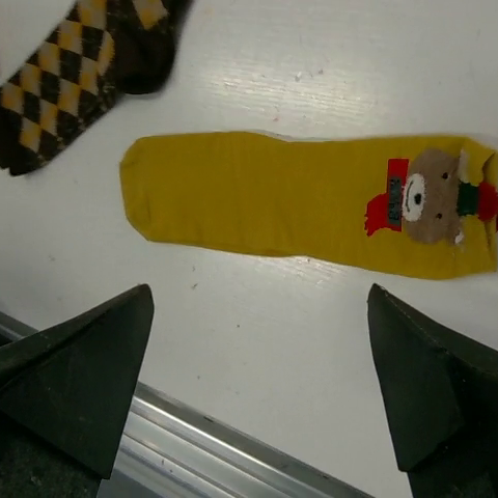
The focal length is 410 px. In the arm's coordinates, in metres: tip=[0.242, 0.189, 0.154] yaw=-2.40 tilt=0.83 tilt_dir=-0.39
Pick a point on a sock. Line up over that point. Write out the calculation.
Sock: pixel (238, 192)
Going straight down, the gripper lands at: (353, 248)
Offset right in the picture ≈ -0.086 m
Offset up in the picture ≈ 0.037 m
Picture right, in the arm's axes = (cos(yaw), sin(yaw)) = (cos(-2.40), sin(-2.40)) = (-0.737, -0.675)
Picture up, in the arm's axes = (-sin(yaw), cos(yaw)) = (0.675, -0.737)
Move = offset right × picture right + offset up × picture up = -0.086 × (-0.737, -0.675) + 0.037 × (0.675, -0.737) = (0.088, 0.031) m
Goal = tip + move = (0.242, 0.189) + (0.088, 0.031) = (0.330, 0.220) m
Distance to move = √(0.088² + 0.031²) = 0.093 m
Lined up already (within 0.02 m)? 0.093 ≥ 0.02, so no
